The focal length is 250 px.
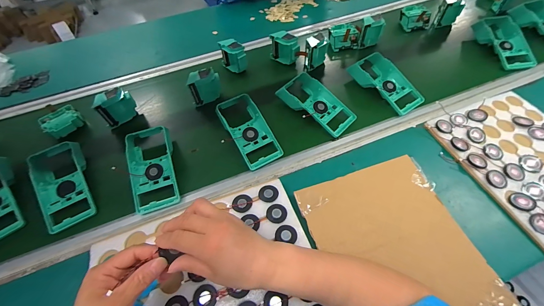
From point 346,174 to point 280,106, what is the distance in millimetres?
242

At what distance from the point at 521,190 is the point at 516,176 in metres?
0.029

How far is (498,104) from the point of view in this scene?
22.82 inches

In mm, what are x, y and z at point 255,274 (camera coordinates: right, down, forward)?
(-17, 126, 260)

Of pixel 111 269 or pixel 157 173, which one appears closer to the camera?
pixel 111 269

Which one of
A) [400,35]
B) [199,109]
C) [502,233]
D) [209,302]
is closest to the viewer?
[209,302]

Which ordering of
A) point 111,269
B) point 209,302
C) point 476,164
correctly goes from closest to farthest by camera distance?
point 111,269 < point 209,302 < point 476,164

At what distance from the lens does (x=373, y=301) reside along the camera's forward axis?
288 mm

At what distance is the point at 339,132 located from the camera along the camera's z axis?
569mm

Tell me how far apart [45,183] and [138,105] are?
0.911 ft

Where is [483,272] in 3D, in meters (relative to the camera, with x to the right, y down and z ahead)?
(0.331, 0.188, 0.393)

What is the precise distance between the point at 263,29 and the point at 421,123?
60.6 cm

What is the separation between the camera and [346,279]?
0.293 m

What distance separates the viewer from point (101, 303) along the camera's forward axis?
24.7 cm

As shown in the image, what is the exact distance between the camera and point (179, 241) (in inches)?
10.04

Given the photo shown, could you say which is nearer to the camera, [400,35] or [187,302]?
[187,302]

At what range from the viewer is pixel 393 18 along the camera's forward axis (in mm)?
848

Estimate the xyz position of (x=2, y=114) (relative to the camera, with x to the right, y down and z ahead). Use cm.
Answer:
(-78.4, -11.3, 73.0)

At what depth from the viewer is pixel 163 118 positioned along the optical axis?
66.7 centimetres

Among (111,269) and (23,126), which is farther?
(23,126)

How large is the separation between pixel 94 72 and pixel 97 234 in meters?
0.863

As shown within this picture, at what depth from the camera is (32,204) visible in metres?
0.511

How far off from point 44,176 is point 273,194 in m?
0.494
